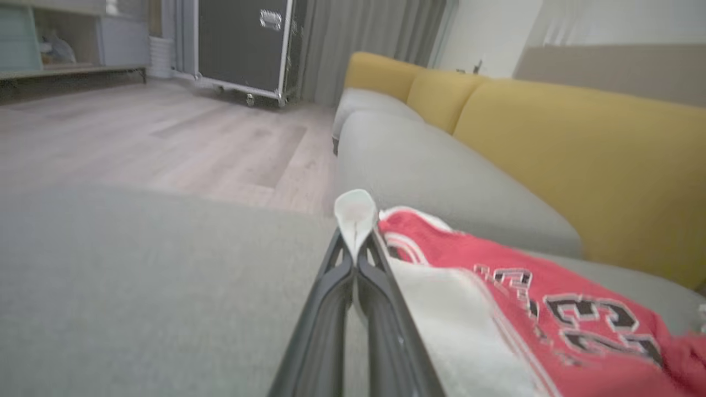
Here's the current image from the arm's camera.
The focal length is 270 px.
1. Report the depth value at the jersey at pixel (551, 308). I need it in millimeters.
264 mm
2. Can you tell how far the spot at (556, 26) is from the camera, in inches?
58.0 in
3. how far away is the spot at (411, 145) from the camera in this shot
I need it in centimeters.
86.8 cm
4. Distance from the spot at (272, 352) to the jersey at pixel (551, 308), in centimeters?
26.5 cm
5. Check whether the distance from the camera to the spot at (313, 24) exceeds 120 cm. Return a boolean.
True
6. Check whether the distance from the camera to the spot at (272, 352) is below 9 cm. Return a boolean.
False
